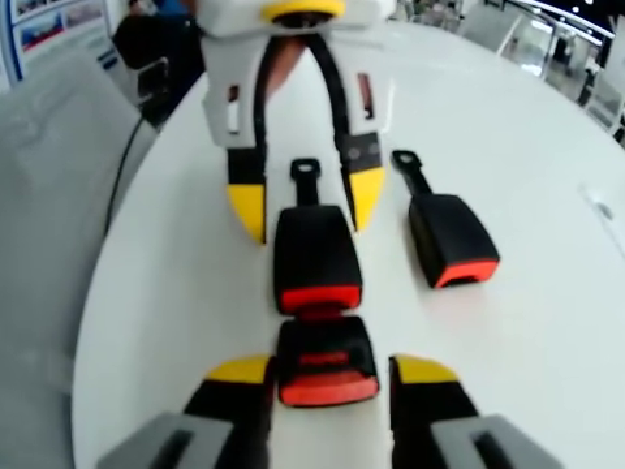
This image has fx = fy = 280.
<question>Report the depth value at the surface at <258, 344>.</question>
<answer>The z-distance from the camera to the surface at <258, 344> is 15.4 centimeters.</answer>
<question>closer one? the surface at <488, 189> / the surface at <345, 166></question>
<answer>When the surface at <488, 189> and the surface at <345, 166> are compared by distance to the camera, the closer is the surface at <345, 166>.</answer>
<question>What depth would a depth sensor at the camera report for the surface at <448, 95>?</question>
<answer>Looking through the camera, the surface at <448, 95> is about 40.7 centimeters away.</answer>
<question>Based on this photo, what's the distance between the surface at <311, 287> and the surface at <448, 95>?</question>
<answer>The surface at <311, 287> and the surface at <448, 95> are 45.4 centimeters apart.</answer>
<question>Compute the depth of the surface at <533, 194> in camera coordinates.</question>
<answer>The distance between the lens and the surface at <533, 194> is 24.3 centimeters.</answer>
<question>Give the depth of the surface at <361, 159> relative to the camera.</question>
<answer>Measured from the camera, the surface at <361, 159> is 15.1 centimeters away.</answer>
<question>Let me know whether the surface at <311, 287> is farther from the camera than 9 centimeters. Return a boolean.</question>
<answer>true</answer>
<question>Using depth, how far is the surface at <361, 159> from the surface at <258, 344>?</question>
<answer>distance from the surface at <361, 159> to the surface at <258, 344> is roughly 12.4 centimeters</answer>
